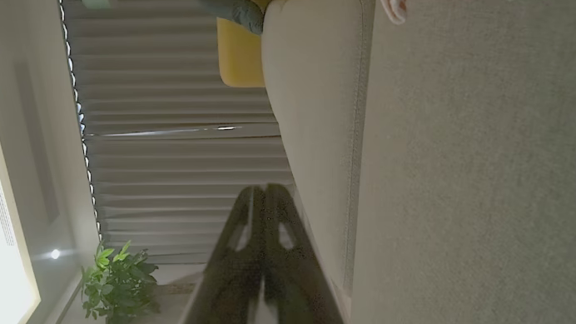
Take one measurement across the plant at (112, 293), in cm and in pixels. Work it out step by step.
True size ≈ 57.3 cm
Edge pixels: (85, 295), (153, 292)
Apparent size = sqrt((153 - 85)^2 + (295 - 292)^2) = 68 px
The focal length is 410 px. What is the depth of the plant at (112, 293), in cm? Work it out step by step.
Distance = focal length * true size / apparent size = 410 * 57.3 / 68 = 345.5 cm
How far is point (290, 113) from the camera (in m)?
1.115
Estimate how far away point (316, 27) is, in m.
0.808
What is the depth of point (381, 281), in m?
0.347
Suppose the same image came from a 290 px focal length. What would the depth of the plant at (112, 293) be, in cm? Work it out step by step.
Distance = focal length * true size / apparent size = 290 * 57.3 / 68 = 244.4 cm
